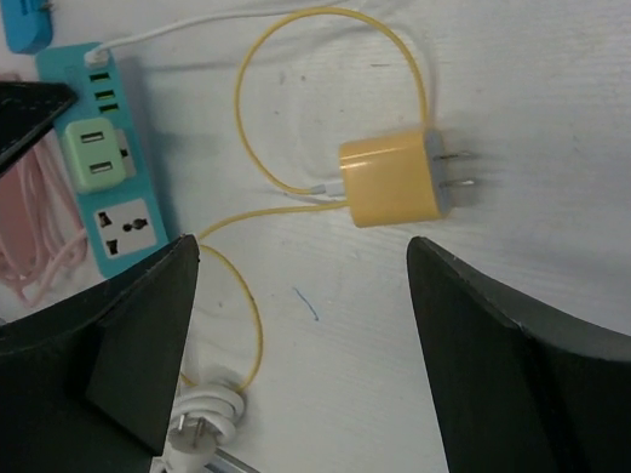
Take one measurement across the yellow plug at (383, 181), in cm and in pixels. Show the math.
Real size ≈ 4.6 cm
Opposite edges: (346, 190), (444, 169)
Size in pixels = √((444 − 346)² + (190 − 169)²) = 100 px
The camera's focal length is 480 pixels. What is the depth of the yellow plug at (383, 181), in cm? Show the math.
Distance from the camera = focal length × real size / size in pixels = 480 × 4.6 / 100 = 22.1 cm
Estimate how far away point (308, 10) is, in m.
0.260
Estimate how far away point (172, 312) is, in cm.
12.0
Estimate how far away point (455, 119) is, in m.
0.222
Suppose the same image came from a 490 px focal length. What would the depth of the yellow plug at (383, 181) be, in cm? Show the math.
Distance from the camera = focal length × real size / size in pixels = 490 × 4.6 / 100 = 22.5 cm
